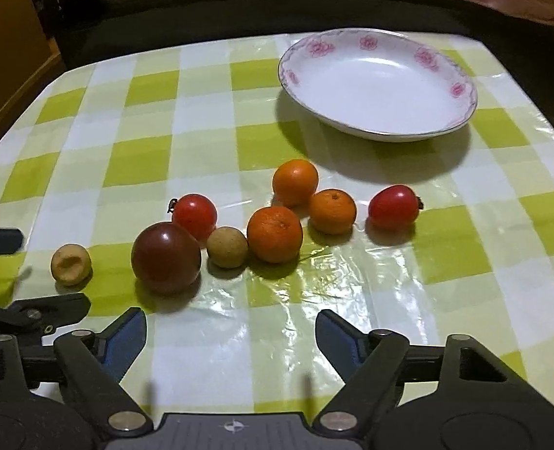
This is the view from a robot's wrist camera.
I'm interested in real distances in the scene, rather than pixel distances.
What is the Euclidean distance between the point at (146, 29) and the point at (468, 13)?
0.423 m

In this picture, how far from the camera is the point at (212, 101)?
0.327 m

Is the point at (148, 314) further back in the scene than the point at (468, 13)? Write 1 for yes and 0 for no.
0

